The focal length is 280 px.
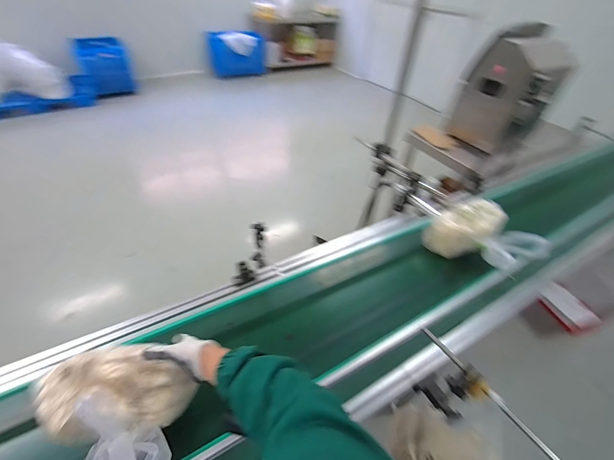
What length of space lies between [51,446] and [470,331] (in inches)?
38.97

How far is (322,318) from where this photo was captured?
2.633 feet

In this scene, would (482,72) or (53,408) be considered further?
(482,72)

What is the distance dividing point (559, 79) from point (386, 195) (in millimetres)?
944

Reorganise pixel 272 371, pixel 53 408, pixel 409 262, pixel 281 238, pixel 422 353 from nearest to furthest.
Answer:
pixel 272 371, pixel 53 408, pixel 422 353, pixel 409 262, pixel 281 238

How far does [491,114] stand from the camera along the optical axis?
1.329 metres

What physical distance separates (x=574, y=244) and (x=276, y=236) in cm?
160.5

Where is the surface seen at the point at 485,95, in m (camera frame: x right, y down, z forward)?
(0.842, -0.637, 1.328)

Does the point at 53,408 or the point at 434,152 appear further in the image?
the point at 434,152

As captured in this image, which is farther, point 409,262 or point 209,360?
point 409,262

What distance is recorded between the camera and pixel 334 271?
94.2 cm

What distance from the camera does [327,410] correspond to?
0.307 m

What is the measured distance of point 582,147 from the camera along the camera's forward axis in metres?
1.631

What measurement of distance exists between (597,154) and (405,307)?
1.651 m

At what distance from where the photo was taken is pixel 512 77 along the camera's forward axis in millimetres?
1221

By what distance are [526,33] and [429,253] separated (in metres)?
1.180

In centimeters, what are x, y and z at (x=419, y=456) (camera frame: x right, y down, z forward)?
(28.1, 56.5, 70.0)

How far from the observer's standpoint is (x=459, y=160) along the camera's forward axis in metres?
1.333

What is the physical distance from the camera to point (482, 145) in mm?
1380

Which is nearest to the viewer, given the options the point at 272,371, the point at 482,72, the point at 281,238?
the point at 272,371

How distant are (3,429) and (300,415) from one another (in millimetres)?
718

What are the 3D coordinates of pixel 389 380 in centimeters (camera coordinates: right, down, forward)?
(19.9, 36.4, 67.9)

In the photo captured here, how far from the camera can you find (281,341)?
0.773m
